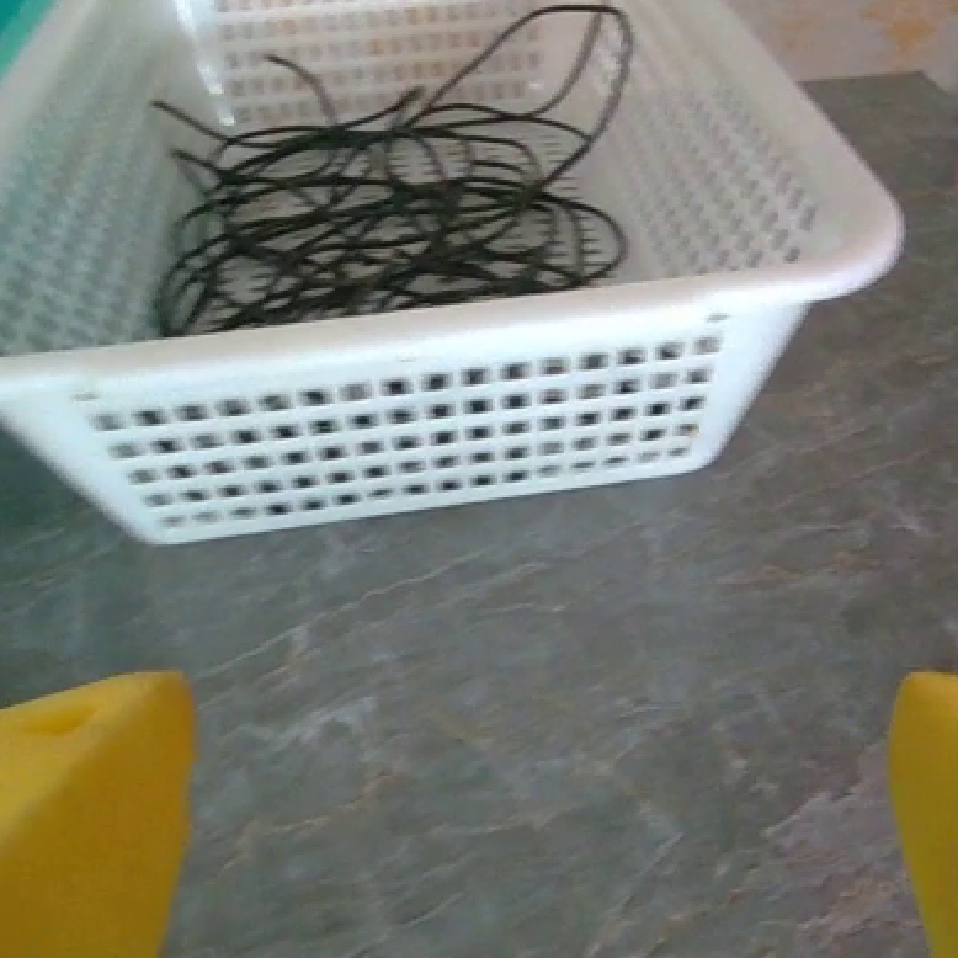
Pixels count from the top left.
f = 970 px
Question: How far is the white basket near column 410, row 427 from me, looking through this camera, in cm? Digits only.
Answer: 26.4

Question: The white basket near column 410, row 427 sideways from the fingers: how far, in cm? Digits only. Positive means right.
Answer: -3.7

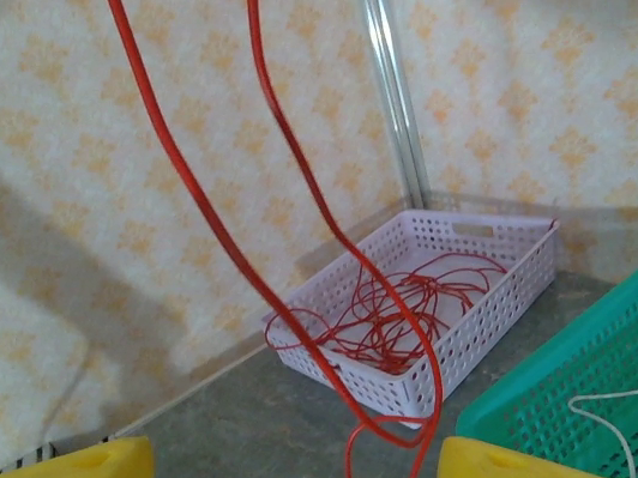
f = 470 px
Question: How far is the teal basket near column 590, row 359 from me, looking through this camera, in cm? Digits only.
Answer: 39.1

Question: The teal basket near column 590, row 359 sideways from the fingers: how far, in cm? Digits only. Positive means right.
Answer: 24.8

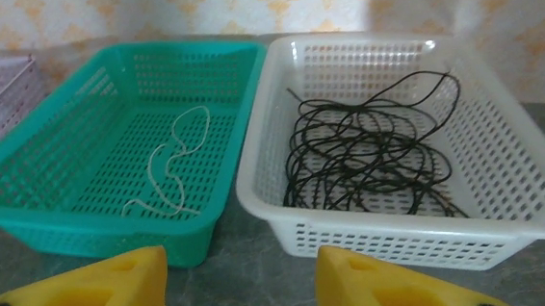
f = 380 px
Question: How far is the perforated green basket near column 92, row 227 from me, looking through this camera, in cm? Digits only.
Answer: 29.3

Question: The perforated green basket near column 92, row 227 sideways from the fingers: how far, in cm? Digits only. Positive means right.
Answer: -11.6

